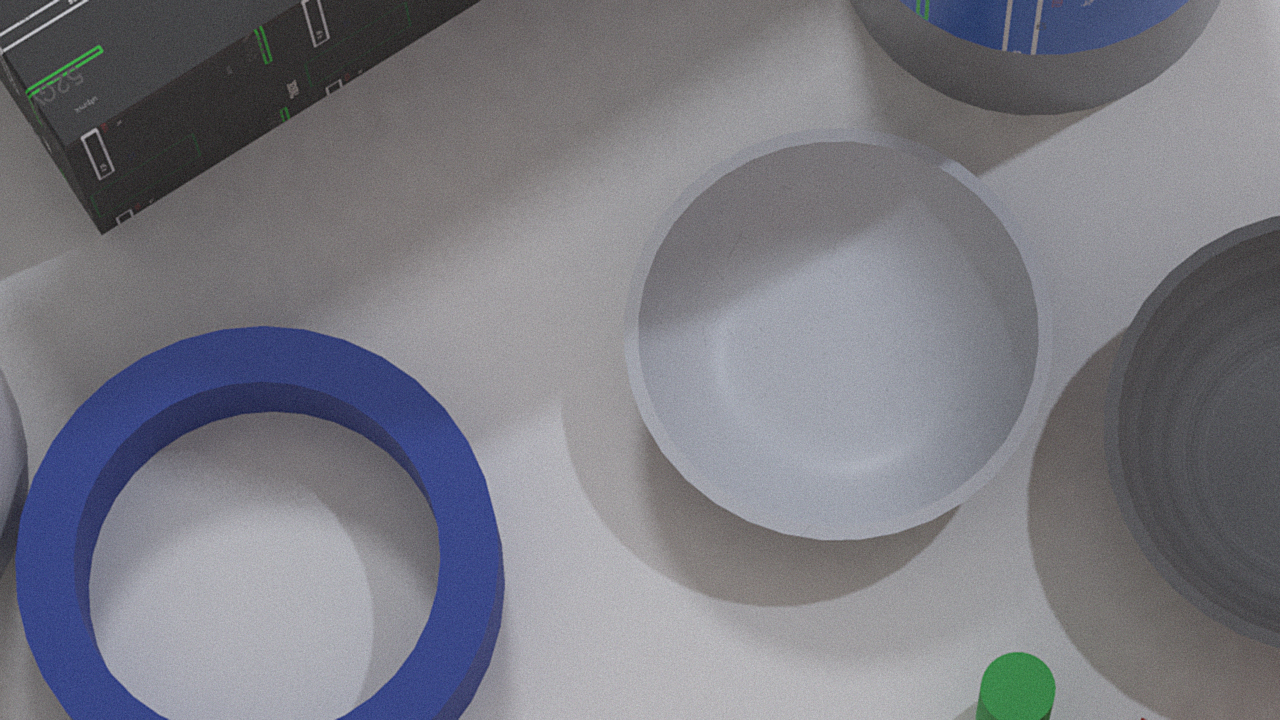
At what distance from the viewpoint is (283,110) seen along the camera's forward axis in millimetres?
1092

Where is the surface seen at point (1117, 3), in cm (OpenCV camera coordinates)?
(9.7, -7.3, 103.2)

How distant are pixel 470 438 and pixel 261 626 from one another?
6.0 cm

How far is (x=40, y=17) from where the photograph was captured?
3.428ft

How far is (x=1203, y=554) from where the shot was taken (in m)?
1.056

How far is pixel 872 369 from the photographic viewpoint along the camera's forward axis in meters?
1.076

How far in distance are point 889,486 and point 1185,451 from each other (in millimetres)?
63

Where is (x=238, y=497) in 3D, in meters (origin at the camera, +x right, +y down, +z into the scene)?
(-0.085, 0.029, 1.077)

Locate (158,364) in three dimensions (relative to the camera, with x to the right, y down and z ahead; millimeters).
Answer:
(-101, 1, 1060)

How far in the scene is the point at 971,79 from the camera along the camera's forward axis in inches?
42.52

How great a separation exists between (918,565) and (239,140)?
0.172 metres

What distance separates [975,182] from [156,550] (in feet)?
0.623

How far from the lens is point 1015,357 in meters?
1.065

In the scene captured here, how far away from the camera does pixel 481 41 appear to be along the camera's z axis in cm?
110.3

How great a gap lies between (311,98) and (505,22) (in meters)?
0.046

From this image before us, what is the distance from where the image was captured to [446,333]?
1.085 m

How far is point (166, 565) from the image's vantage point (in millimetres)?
1073

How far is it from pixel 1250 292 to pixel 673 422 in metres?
0.125
